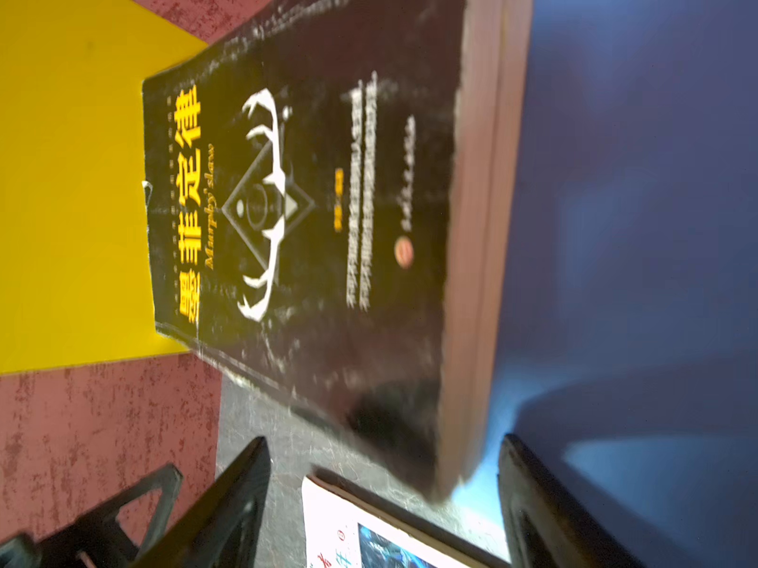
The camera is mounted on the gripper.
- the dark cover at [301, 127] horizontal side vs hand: left
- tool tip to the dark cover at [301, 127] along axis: 5.5 centimetres
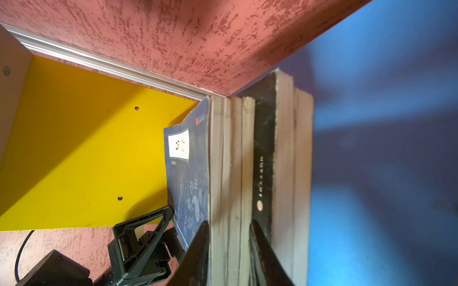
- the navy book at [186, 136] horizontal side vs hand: left
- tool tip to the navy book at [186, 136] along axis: 8.2 centimetres
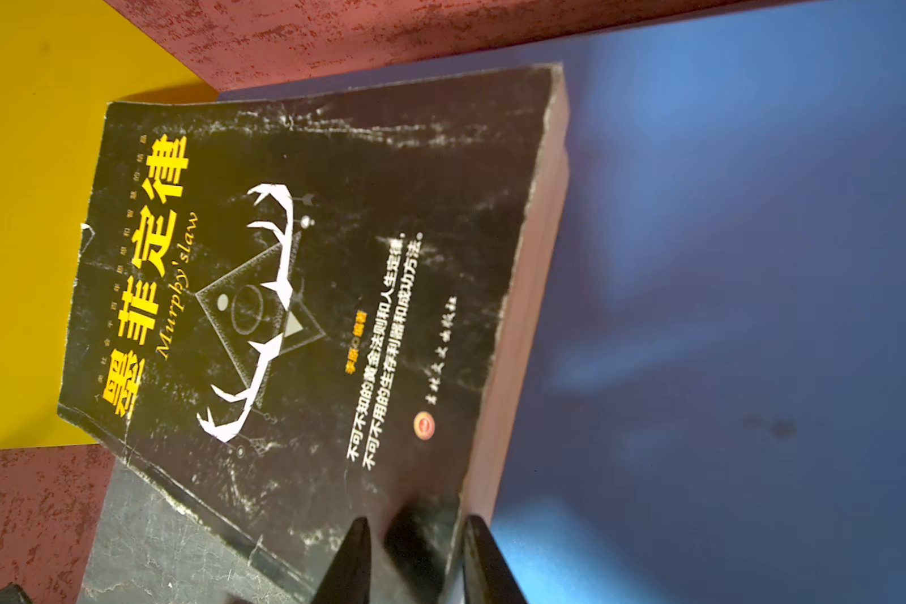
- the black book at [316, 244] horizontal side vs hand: left
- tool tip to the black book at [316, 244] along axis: 5.5 centimetres
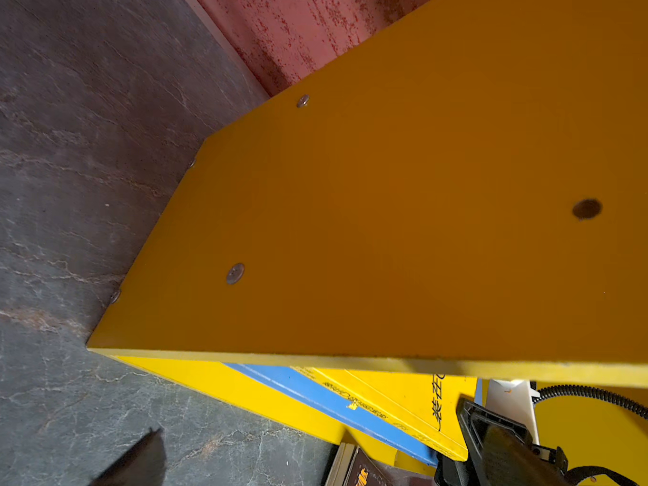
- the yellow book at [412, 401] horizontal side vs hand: right
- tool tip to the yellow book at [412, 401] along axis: 9.2 centimetres
